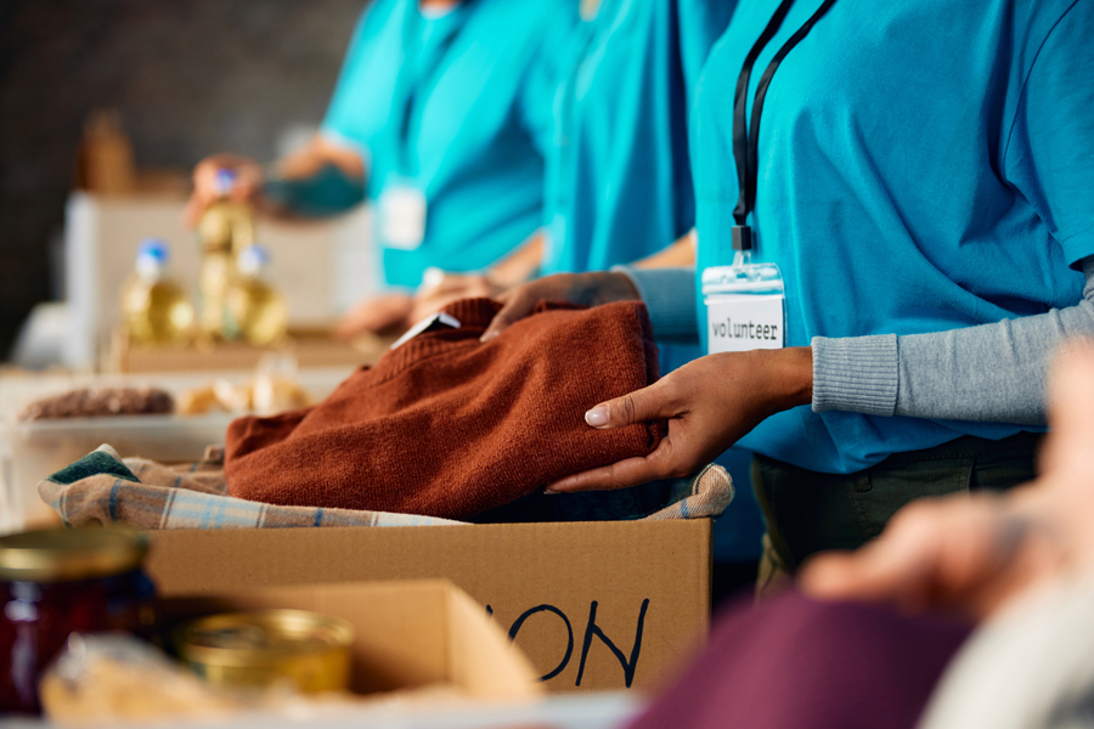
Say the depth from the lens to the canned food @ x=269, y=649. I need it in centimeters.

69.1cm

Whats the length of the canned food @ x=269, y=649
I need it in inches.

3.3in

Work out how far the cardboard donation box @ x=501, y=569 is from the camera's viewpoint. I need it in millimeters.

870mm

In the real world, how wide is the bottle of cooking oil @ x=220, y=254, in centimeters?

7.5cm

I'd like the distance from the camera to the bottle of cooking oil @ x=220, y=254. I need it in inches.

89.6in

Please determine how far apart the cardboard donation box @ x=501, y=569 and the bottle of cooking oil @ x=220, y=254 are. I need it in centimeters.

151.7cm

